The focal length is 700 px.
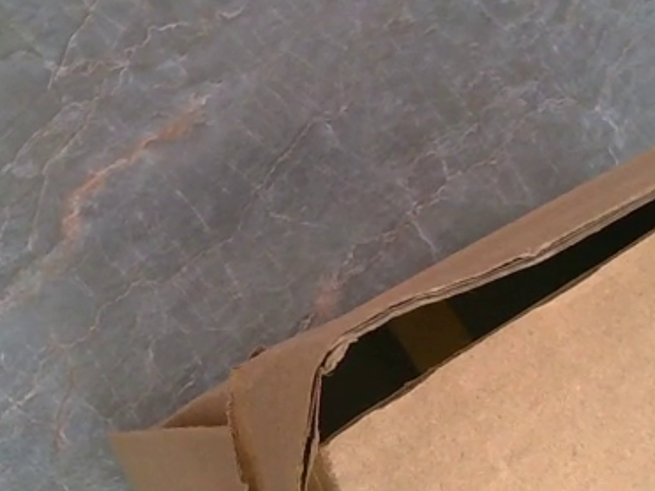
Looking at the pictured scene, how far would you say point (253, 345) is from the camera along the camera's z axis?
293mm

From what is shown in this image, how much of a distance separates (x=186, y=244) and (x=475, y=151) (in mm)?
161

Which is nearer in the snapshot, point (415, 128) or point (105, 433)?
point (105, 433)

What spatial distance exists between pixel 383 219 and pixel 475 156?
0.219ft

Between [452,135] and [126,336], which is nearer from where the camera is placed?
[126,336]

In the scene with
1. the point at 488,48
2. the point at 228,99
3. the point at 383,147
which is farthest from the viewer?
the point at 488,48

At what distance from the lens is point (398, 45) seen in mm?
364

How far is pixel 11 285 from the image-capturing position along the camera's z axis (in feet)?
0.857

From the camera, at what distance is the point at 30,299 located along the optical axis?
263mm

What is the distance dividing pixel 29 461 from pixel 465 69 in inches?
11.12

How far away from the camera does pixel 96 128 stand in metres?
0.291

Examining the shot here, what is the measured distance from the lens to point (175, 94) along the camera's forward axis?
0.309m

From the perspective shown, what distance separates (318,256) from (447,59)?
136mm

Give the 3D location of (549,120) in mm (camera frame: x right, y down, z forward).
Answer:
(121, -67, 389)

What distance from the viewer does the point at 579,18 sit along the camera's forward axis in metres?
0.420

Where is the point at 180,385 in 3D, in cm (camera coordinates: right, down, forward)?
(-5.9, 5.7, 27.6)

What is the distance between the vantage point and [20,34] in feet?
0.949

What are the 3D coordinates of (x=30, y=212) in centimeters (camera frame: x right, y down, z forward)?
(-11.8, -1.3, 27.1)

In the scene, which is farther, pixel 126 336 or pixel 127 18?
pixel 127 18

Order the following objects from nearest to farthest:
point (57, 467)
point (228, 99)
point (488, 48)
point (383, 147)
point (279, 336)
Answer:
point (57, 467) → point (279, 336) → point (228, 99) → point (383, 147) → point (488, 48)

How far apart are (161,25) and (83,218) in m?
0.098

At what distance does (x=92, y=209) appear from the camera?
11.08 inches
